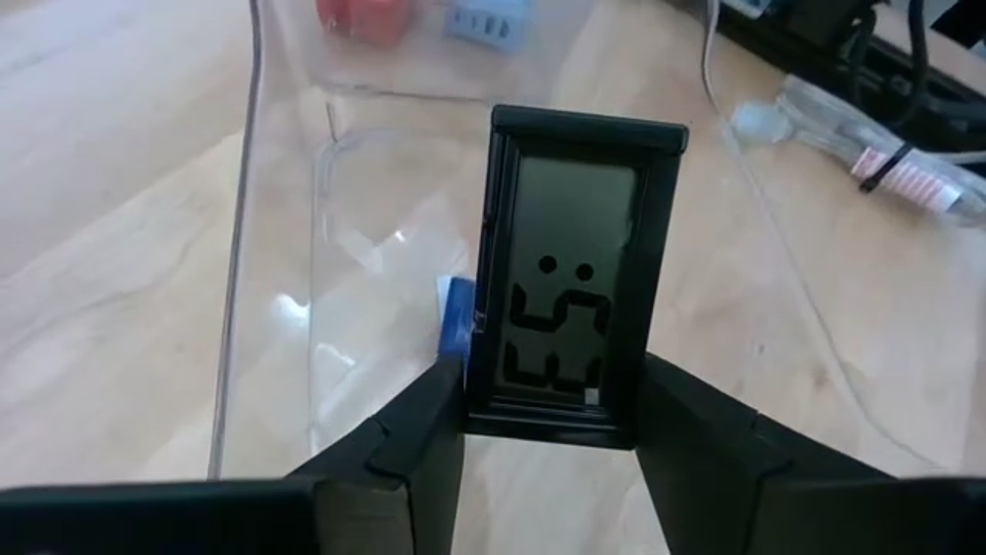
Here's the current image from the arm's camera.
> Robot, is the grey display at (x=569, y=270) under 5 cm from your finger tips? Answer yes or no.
yes
